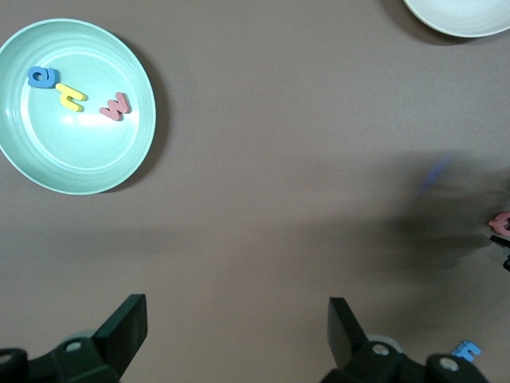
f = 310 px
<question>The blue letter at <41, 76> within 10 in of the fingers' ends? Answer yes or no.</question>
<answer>No.</answer>
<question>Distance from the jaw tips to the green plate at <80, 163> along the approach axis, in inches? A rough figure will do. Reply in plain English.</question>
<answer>Looking down the gripper's axis, the fingertips are behind the green plate at <80, 163> by 9 in.</answer>
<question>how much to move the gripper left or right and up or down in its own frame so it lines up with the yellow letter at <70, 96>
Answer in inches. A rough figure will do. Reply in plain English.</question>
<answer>The alignment correction needed for the yellow letter at <70, 96> in the gripper's own frame is 9 in left and 6 in up.</answer>
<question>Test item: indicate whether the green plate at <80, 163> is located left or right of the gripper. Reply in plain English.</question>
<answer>In this image, the green plate at <80, 163> sits on the gripper's left.</answer>
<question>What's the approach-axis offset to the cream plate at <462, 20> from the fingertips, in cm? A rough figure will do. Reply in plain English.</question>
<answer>Ignoring sideways offset, the cream plate at <462, 20> is ahead of the fingertips along the gripper's axis by 21 cm.</answer>
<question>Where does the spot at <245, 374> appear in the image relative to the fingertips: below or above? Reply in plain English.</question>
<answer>The spot at <245, 374> appears below the fingertips in the image.</answer>
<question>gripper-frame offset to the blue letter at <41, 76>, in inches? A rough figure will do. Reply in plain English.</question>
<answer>The hand-frame displacement from the fingertips to the blue letter at <41, 76> is 10 in left, 7 in up and 9 in forward.</answer>
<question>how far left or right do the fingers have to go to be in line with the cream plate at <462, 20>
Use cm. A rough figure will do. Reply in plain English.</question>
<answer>The sideways correction needed to align the end effector with the cream plate at <462, 20> is 25 cm right.</answer>
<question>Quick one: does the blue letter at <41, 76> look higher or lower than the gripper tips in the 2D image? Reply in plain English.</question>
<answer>In the 2D image, the blue letter at <41, 76> appears higher than the gripper tips.</answer>
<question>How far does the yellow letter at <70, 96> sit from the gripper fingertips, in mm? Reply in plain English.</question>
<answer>The gap from the gripper tips to the yellow letter at <70, 96> is around 351 mm.</answer>
